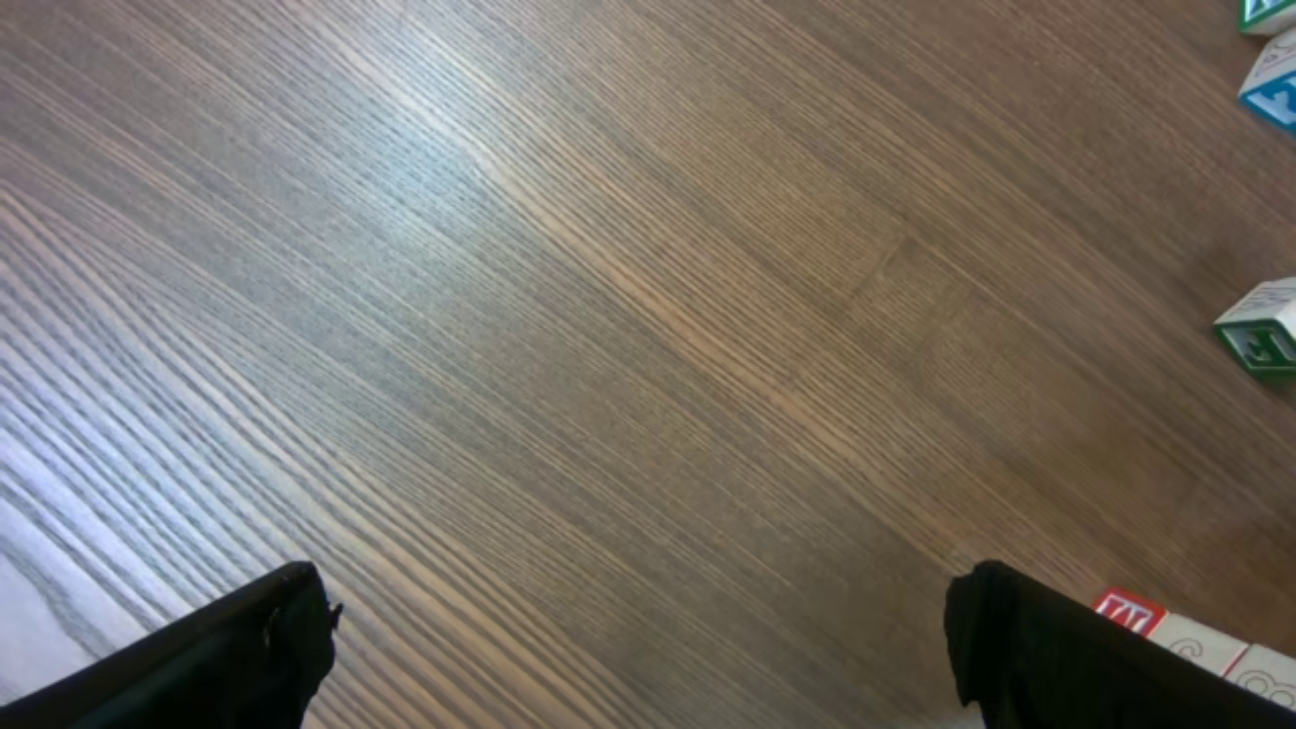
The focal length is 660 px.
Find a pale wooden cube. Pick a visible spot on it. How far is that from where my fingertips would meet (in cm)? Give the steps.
Where the fingertips would meet: pixel (646, 598), depth ≈ 9.5 cm
Pale wooden cube: pixel (1258, 325), depth ≈ 27.1 cm
Ahead = object depth − fingertip depth = 27.1 − 9.5 = 17.6 cm
Right of the fingertips ≈ 25.4 cm
Down from the fingertips ≈ -5.1 cm
Total distance = √(ahead² + right² + down²) = √(17.6² + 25.4² + (-5.1)²) = 31.3 cm
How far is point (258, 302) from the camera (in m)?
0.263
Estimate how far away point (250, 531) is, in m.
0.260
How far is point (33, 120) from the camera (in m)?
0.259
